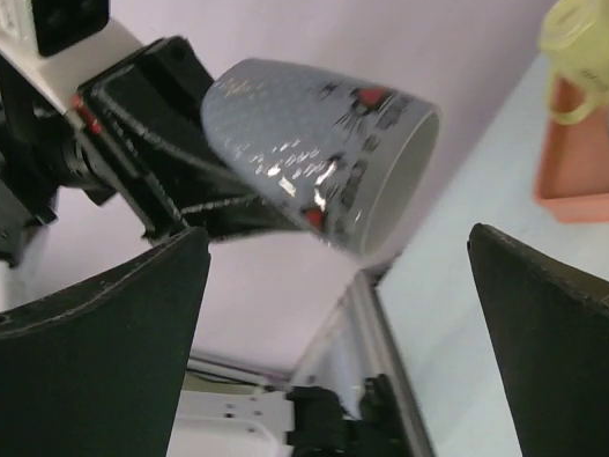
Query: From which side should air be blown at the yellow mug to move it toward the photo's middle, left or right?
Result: right
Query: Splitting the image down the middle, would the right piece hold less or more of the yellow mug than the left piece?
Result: more
